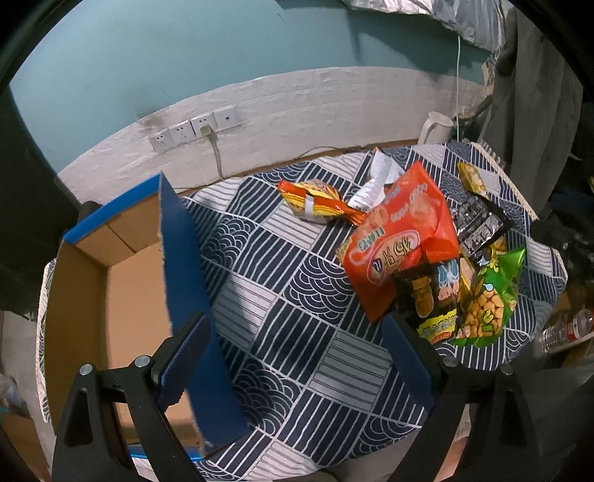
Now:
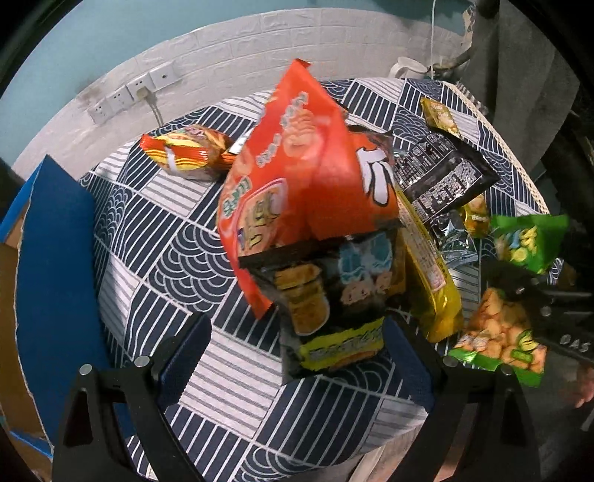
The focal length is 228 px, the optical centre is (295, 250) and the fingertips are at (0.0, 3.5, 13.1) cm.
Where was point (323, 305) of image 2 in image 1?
[431, 300]
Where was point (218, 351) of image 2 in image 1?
[345, 347]
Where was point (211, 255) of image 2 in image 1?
[333, 279]
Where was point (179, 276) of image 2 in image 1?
[310, 293]
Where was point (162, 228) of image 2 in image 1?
[290, 256]
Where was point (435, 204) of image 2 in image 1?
[474, 245]
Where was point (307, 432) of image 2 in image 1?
[407, 401]
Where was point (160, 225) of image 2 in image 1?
[288, 254]
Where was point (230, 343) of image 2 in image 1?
[353, 341]
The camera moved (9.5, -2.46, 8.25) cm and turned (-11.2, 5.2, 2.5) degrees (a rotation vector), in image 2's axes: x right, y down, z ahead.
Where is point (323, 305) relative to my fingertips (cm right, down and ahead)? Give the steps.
In image 1: (431, 300)
Lens distortion: too large to triangulate
Depth ≈ 11.5 cm
Right of the camera = (x - centre x) · depth / focal length = (323 - 295) · 11.5 / 228 = 1.4 cm
Down from the camera = (y - centre y) · depth / focal length = (305 - 250) · 11.5 / 228 = 2.8 cm
From the fingertips = (right, down, depth) - fingertips = (1.4, 2.8, 11.5) - (0.0, 3.5, 13.1) = (1.4, -0.7, -1.6) cm
Would the fingertips close on that exact spot? yes
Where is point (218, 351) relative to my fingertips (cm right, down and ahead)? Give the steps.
In image 1: (345, 347)
Lens distortion: too large to triangulate
Depth ≈ 16.0 cm
Right of the camera ≈ -6.1 cm
Down from the camera ≈ 8.0 cm
From the fingertips = (right, down, depth) - fingertips = (-6.1, 8.0, 16.0) - (0.0, 3.5, 13.1) = (-6.1, 4.5, 2.9) cm
Would the fingertips close on that exact spot? no
